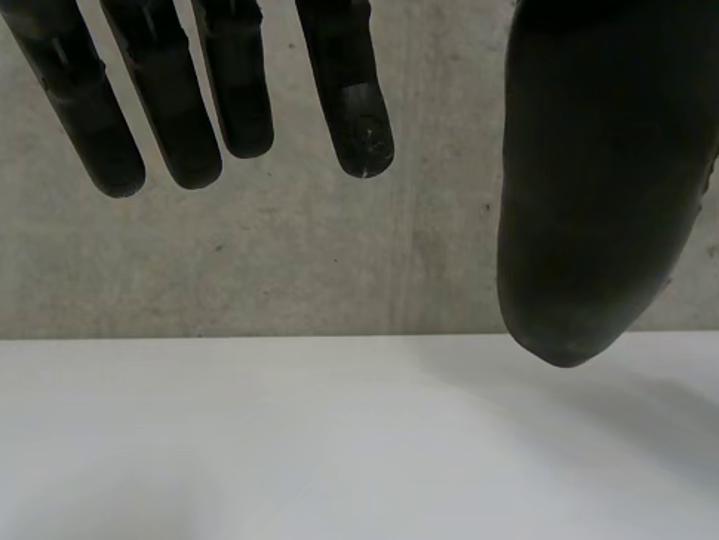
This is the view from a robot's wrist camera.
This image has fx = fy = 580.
Input: Work out how far pixel 414,264 is from the camera's viewpoint.
(a) 128 cm
(b) 68 cm
Output: b
Input: distance from camera to pixel 458,325?
(a) 115 cm
(b) 71 cm
Output: b
Input: Check: pixel 263,313 nearer than 28 cm to camera?
(a) Yes
(b) No
Output: b
